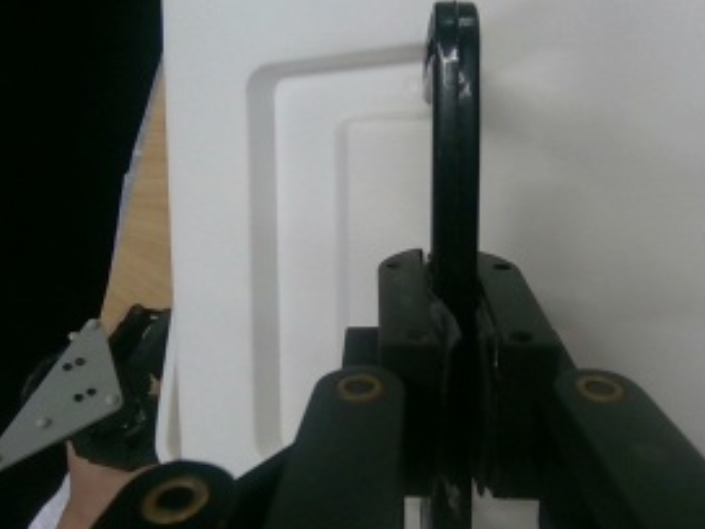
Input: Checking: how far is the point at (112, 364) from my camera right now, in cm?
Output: 34.7 cm
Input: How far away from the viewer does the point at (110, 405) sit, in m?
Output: 0.336 m
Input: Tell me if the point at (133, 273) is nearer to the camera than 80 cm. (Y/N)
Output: Y
